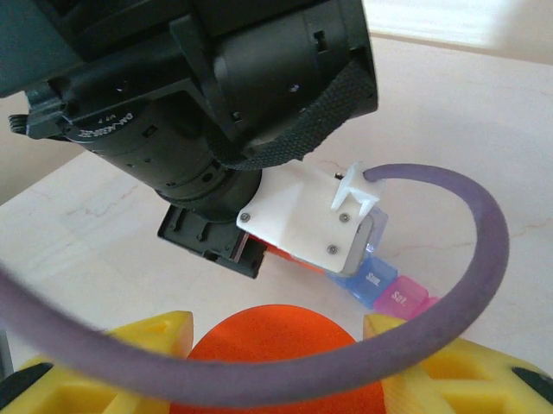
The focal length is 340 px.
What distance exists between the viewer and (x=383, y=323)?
0.270 ft

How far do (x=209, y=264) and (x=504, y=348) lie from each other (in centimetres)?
27.3

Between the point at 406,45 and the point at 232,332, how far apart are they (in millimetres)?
609

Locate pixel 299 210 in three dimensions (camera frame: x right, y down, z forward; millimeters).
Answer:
(14, 2, 198)

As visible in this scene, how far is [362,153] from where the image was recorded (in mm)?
421

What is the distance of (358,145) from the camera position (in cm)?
43.2

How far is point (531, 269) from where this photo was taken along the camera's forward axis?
10.90 inches

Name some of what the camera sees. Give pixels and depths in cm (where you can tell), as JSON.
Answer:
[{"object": "looping purple cable", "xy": [484, 224]}, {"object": "pill-box strip", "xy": [387, 290], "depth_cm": 27.4}, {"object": "pale veined table", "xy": [95, 233], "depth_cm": 45.6}]

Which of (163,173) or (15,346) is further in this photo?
(15,346)

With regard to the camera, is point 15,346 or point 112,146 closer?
point 112,146

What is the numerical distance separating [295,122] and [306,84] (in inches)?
0.52

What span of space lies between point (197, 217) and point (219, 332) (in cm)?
14.9

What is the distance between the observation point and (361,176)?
0.590ft

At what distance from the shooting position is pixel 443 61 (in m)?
0.500

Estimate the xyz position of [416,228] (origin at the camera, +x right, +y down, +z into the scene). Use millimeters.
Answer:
(139, 21, 331)

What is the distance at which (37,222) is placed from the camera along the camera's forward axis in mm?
508

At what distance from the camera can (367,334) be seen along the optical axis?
0.283ft
